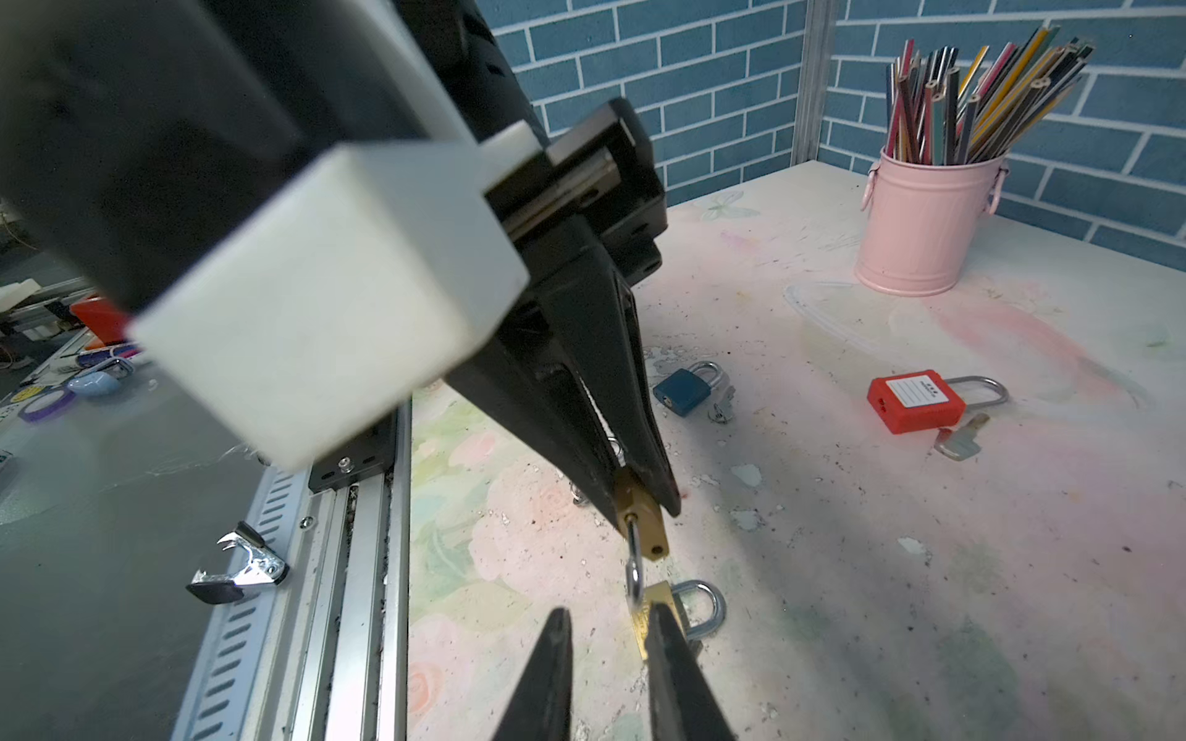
Question: If a gripper meant to grasp the leftmost of the silver key at pixel (957,446) or the dark blue padlock at pixel (681,389) in the image slipped onto the other one, which did it end up grasping?
Answer: The silver key

Question: Should the camera pan right to bring the red padlock at pixel (916,402) to the centre of the shot?
Answer: Yes

Question: To keep the dark blue padlock at pixel (681,389) from colliding with the red padlock at pixel (916,402), which sideways direction in the image should it not be moved, left or right?
Answer: Right

Question: Compared with panning left, does panning the camera right carry more or less chance of the pencil cup at pixel (928,202) blocking the middle of the view?
Answer: More

Question: Would the test x < width / 2 evaluate to true for the silver key at pixel (957,446)?
Answer: No

